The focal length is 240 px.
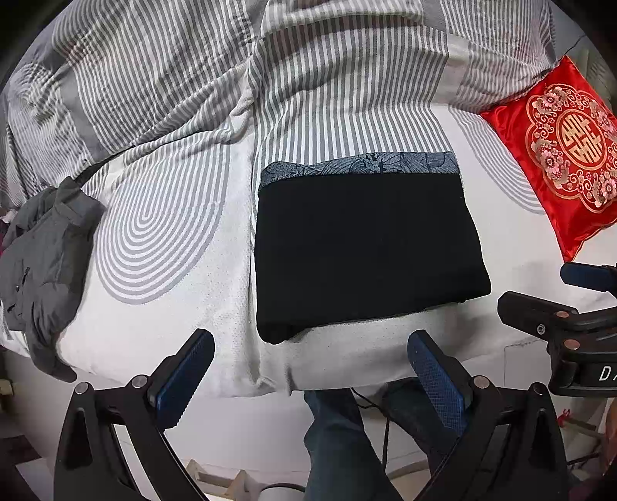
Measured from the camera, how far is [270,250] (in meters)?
0.268

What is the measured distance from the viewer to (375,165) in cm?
26.3

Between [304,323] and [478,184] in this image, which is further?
[478,184]

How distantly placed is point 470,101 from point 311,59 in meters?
0.364

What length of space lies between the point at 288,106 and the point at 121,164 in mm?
421

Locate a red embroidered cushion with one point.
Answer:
(559, 154)

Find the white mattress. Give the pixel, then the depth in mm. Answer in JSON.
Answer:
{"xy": [162, 308], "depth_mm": 306}

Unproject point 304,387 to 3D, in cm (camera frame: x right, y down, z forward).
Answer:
(-0.7, 19.8, 32.9)

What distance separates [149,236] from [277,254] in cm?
25.0

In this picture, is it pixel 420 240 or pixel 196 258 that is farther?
pixel 196 258

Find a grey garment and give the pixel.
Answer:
[42,262]

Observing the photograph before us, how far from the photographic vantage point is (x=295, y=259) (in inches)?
10.19

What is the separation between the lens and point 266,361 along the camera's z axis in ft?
1.017

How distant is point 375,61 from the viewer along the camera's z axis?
0.311 metres

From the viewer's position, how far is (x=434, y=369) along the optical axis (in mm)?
79

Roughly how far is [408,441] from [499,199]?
88.3cm

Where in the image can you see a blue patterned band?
[359,166]

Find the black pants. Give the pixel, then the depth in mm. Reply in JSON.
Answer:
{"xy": [366, 247], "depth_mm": 247}

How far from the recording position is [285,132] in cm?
39.4

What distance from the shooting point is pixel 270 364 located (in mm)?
310

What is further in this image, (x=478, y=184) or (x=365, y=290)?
(x=478, y=184)

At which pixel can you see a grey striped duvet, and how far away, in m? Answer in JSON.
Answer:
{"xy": [270, 77], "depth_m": 0.345}

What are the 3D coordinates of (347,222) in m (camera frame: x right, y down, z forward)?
(0.042, -0.039, 0.254)
